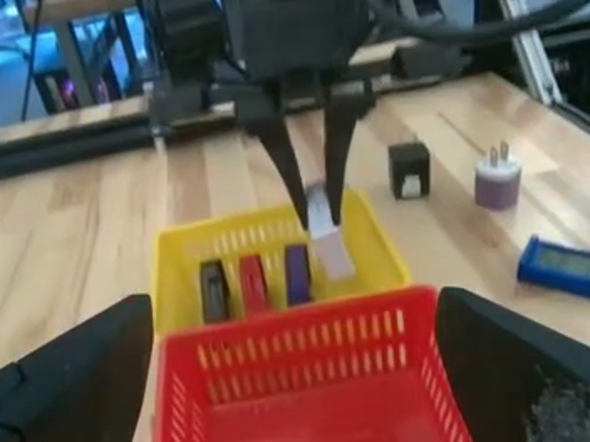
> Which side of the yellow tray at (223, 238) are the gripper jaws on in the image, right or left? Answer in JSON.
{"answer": "right"}
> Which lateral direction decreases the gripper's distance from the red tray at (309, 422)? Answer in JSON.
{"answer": "right"}
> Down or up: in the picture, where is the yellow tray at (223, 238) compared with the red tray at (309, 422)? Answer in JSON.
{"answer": "up"}
